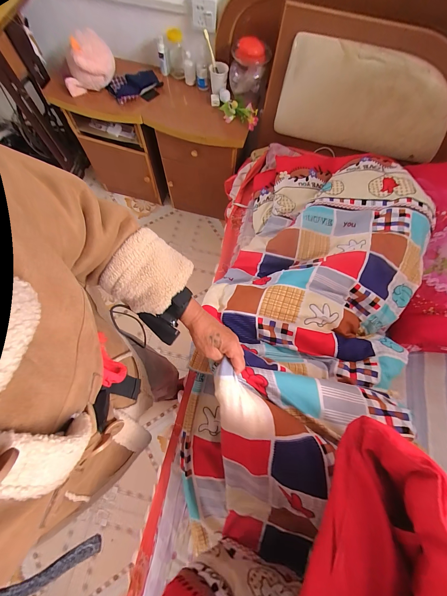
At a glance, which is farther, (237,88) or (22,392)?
(237,88)

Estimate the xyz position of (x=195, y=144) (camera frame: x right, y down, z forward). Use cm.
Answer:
(-10.6, -58.4, 94.9)

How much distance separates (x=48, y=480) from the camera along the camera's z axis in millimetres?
160

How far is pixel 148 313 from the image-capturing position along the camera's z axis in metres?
0.394

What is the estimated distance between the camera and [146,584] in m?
0.615

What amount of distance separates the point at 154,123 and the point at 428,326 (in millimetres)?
1104

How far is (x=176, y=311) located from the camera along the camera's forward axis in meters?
0.378

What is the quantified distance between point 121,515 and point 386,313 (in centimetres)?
124.8

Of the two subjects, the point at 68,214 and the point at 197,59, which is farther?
the point at 197,59

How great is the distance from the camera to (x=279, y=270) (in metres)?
0.733

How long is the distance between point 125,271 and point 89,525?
123.4 cm

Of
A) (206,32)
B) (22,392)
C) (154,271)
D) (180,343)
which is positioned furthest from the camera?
(180,343)

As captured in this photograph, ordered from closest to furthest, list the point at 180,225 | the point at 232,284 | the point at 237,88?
the point at 232,284 → the point at 237,88 → the point at 180,225

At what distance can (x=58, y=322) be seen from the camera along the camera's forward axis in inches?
8.12

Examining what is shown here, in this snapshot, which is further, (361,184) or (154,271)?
(361,184)

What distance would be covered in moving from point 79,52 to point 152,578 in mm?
1521

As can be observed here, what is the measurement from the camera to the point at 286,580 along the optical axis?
0.432 meters

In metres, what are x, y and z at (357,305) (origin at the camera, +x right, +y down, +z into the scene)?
(0.358, 0.020, 0.668)

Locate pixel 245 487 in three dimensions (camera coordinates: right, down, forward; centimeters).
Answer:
(4.2, 35.7, 46.8)

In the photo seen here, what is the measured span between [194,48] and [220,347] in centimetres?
103.1

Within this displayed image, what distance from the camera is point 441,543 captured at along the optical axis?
231mm

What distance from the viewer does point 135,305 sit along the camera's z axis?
1.229 ft

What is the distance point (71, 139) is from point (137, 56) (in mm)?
540
